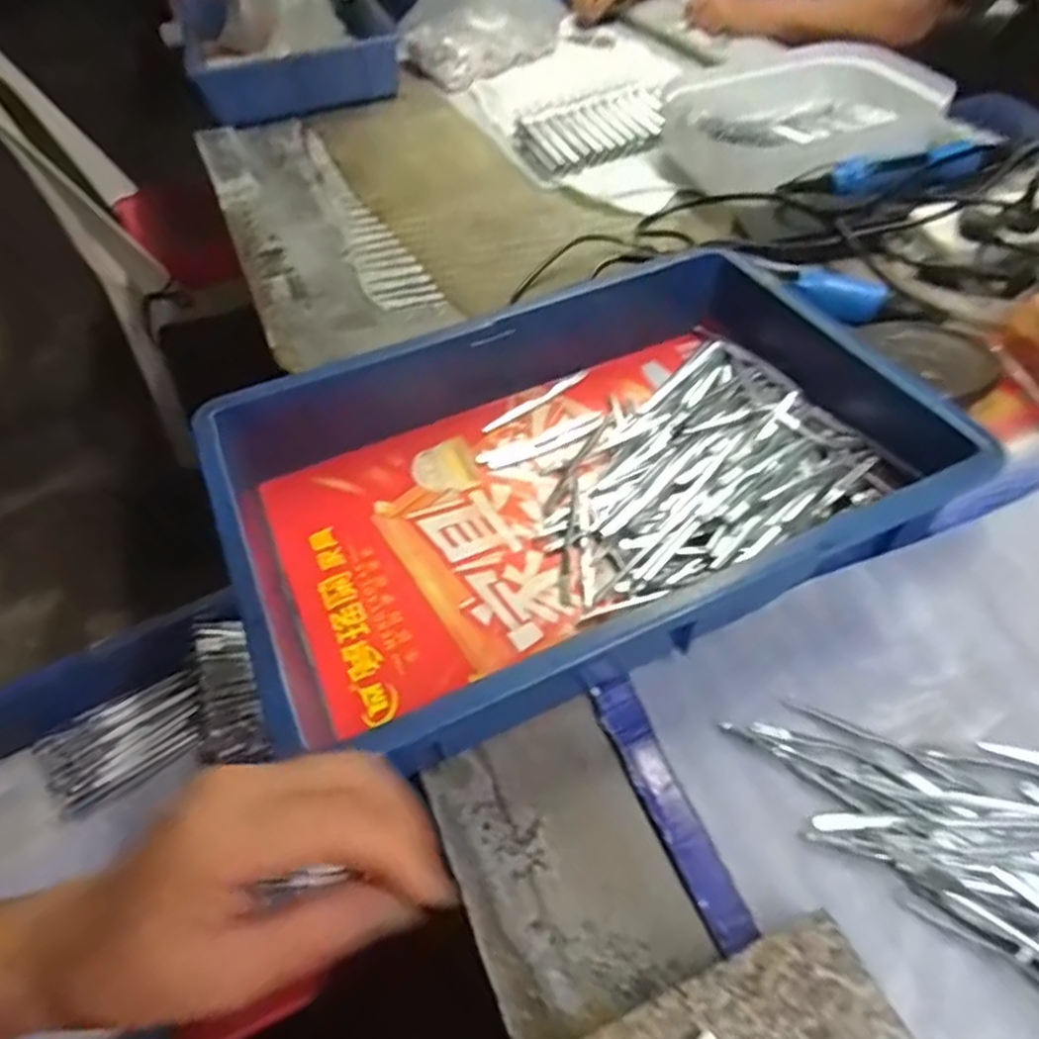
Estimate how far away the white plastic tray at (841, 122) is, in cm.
77.9
